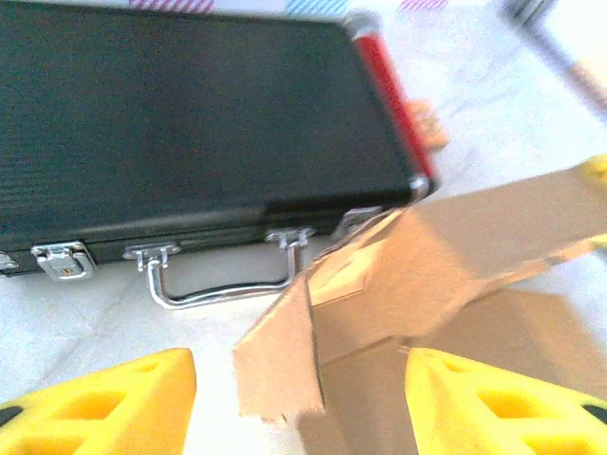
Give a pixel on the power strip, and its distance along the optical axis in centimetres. can't see any power strip
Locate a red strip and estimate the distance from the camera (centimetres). (394, 90), 35.2 cm
